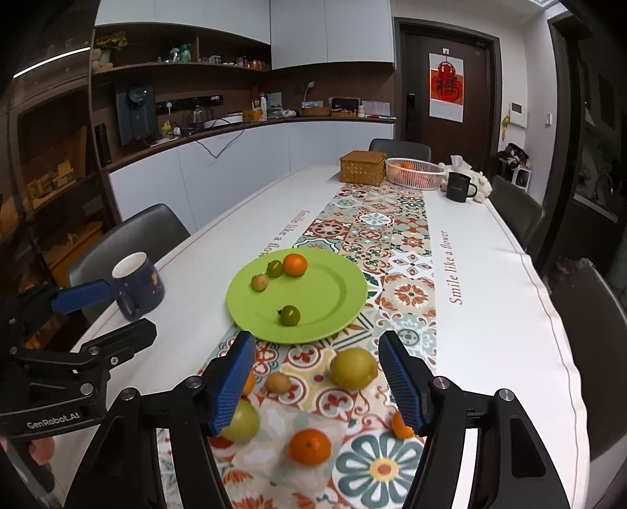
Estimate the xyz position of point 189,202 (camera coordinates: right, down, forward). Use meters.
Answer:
(-0.655, -0.343, 1.080)

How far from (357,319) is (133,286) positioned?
14.44 inches

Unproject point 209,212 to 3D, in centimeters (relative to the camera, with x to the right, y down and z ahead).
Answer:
(-60.5, -32.1, 123.2)

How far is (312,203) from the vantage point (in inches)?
27.73

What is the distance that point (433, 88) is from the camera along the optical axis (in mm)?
1535

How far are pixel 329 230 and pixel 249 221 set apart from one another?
0.23 metres

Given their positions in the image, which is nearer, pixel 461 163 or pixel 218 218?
pixel 218 218

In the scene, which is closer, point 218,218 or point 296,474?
point 296,474

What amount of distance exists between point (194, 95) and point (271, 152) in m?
0.78

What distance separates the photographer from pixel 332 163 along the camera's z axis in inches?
74.11

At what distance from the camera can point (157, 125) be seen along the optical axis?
40.06 inches

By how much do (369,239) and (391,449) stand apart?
1.383 ft

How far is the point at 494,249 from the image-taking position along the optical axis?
0.48 m

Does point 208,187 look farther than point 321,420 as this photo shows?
Yes

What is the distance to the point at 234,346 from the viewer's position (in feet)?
0.34

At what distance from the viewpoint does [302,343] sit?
0.29m

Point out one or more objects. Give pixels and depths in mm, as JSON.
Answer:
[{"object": "small brown fruit", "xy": [278, 382], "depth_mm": 241}, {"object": "green apple", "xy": [243, 422], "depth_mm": 188}, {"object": "yellow-green pear", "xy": [354, 368], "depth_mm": 232}, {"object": "dark blue mug", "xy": [137, 284], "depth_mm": 320}, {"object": "green plate", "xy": [333, 290], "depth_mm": 382}]

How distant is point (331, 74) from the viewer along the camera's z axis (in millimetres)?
1623
